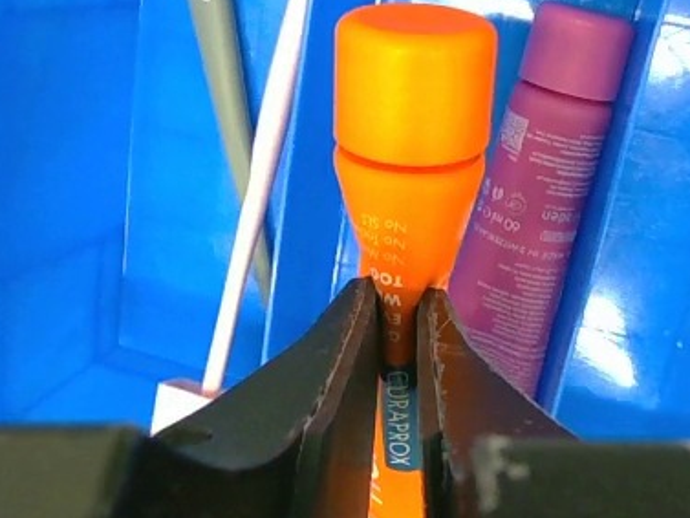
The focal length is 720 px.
more distant: point (352, 183) or point (86, 295): point (86, 295)
point (140, 356) rearward offset from point (352, 68): 17.3 cm
farther from lens, point (440, 326) or point (138, 55): point (138, 55)
camera range to point (452, 52): 11.1 cm
distance from point (352, 183) to point (86, 295): 16.8 cm
